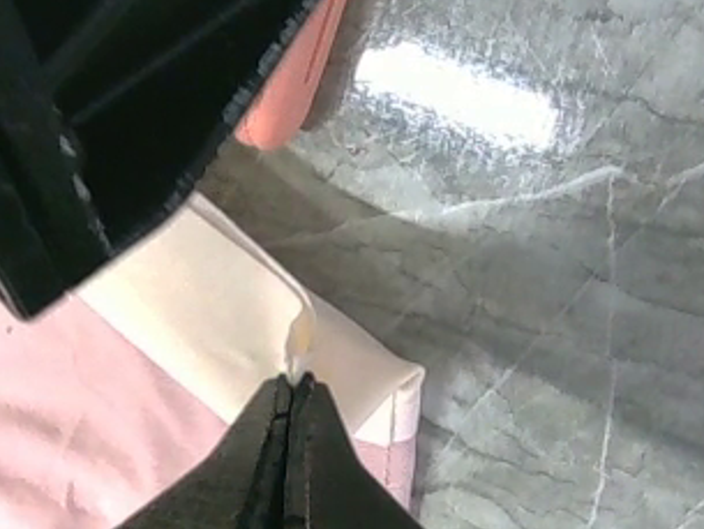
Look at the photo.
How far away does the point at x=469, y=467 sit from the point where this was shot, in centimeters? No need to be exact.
Approximately 18 cm.

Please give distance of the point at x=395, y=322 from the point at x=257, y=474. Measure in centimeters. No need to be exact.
About 8 cm, straight-line.

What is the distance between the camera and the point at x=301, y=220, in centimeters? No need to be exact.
It's roughly 18 cm from the lens.

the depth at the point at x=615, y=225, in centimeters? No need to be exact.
Maybe 15 cm.

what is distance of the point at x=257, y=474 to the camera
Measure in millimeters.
I'd estimate 101 mm.

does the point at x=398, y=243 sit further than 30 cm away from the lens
Nope.

